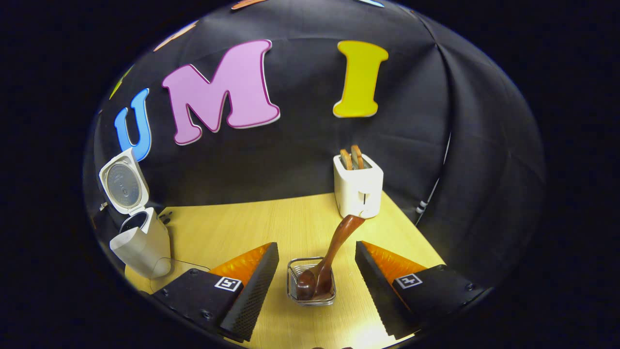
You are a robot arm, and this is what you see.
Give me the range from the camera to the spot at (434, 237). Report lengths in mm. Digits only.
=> 480
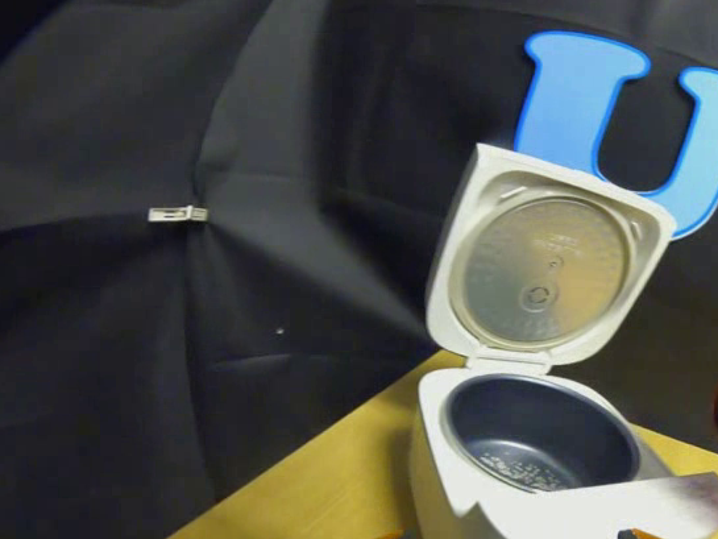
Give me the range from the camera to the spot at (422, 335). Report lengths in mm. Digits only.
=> 801
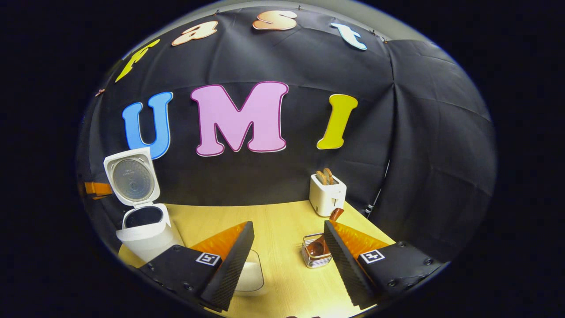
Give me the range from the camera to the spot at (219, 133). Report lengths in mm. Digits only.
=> 472
